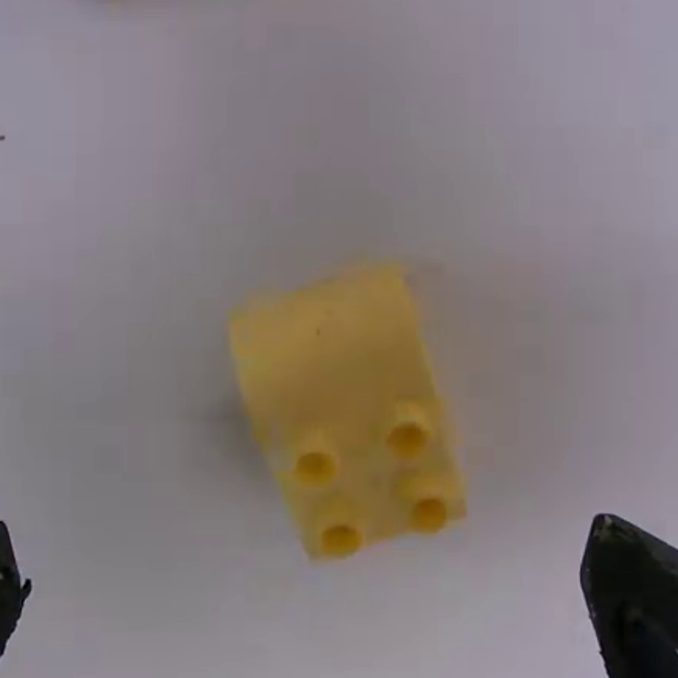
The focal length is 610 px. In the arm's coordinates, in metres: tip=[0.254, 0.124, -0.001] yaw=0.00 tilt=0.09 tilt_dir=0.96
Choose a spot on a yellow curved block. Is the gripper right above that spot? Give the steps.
Yellow curved block: pixel (334, 354)
Spot straight below the gripper: (297, 505)
Error right in the image ≈ 0.006 m
Error up in the image ≈ 0.027 m
Image right, in the arm's axes = (cos(yaw), sin(yaw)) = (cos(0.00), sin(0.00)) = (1.000, 0.000)
Image up, in the arm's axes = (-sin(yaw), cos(yaw)) = (0.000, 1.000)
Move = error right · image right + error up · image up = 0.006 · (1.000, 0.000) + 0.027 · (0.000, 1.000) = (0.006, 0.027) m
Target = tip + move = (0.254, 0.124) + (0.006, 0.027) = (0.260, 0.151) m
Length of the move = √(0.006² + 0.027²) = 0.028 m
Lined up (within 0.02 m)? 0.028 ≥ 0.02, so no
